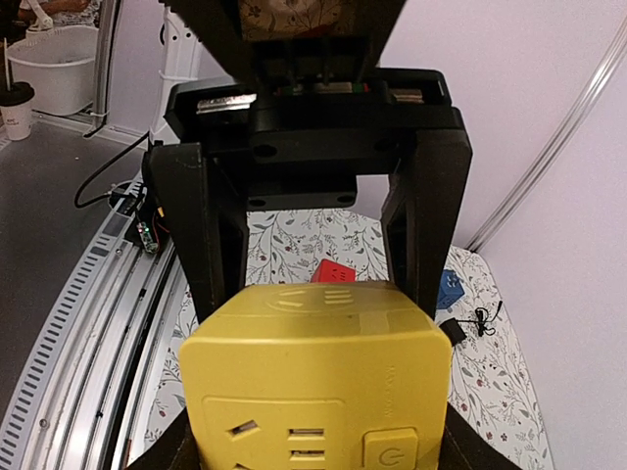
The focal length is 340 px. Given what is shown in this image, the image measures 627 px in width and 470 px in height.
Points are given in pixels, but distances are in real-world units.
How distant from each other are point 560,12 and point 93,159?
39.89 inches

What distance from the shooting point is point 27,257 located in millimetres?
369

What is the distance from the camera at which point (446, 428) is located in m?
0.067

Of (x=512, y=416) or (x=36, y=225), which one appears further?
(x=512, y=416)

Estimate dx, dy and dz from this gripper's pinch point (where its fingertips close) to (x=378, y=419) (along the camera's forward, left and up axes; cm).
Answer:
(-3.1, -1.2, 1.3)

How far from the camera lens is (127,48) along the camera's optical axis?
537mm

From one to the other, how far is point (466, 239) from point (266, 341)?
3.073ft

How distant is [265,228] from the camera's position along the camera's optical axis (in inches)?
24.24

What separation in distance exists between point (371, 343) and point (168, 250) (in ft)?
1.627

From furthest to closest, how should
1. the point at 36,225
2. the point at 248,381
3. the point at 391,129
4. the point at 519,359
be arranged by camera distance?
the point at 519,359 → the point at 36,225 → the point at 391,129 → the point at 248,381

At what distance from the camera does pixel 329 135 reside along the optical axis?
0.327 ft

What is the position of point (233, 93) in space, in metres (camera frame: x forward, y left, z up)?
(0.104, 0.028, 0.047)

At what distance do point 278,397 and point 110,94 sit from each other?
2.543 ft

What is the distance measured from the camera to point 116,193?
522 millimetres

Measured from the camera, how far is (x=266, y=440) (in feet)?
0.207

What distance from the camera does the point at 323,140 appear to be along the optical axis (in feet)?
0.337

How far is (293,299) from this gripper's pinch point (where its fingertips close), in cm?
3.4

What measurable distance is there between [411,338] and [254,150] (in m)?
0.076

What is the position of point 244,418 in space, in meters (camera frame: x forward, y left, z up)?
(0.063, 0.015, -0.040)

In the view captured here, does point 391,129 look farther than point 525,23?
No

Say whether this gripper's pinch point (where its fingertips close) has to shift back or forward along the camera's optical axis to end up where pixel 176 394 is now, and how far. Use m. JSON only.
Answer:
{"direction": "forward", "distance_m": 0.253}

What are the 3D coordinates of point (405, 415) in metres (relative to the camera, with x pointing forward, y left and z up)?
(0.062, -0.019, -0.039)

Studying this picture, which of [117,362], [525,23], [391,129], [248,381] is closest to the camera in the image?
[248,381]

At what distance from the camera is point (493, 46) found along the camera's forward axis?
0.534 metres

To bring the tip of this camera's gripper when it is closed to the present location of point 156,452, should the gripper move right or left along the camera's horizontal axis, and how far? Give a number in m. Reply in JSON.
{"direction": "left", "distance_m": 0.037}

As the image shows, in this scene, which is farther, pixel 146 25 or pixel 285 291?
pixel 146 25

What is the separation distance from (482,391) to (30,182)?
915mm
